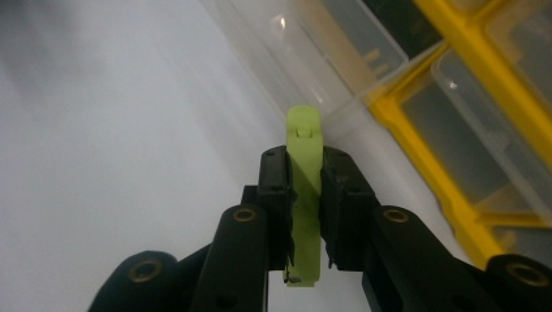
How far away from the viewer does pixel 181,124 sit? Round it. Approximately 0.25m.
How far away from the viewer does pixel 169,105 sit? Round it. Approximately 0.25m.
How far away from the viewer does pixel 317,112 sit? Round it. Approximately 0.09m.
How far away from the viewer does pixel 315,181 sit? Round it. Approximately 0.09m.
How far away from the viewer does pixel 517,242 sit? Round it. Approximately 0.20m.
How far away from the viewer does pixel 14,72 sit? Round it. Approximately 0.25m.
